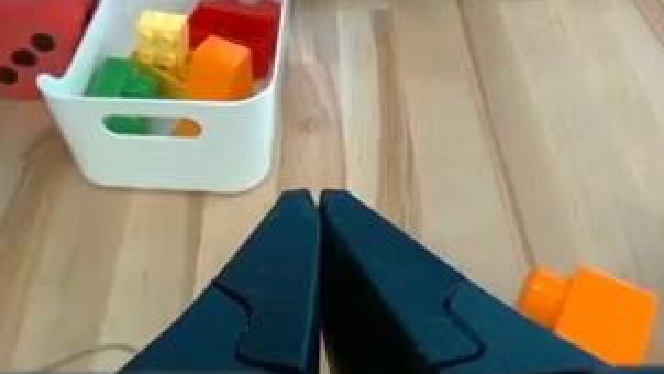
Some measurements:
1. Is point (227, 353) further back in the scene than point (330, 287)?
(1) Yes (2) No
2
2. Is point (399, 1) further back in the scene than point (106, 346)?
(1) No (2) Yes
2
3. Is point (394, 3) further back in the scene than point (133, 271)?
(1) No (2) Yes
2
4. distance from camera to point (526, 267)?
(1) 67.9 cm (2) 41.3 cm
2
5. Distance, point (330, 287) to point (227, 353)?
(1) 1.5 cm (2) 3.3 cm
2
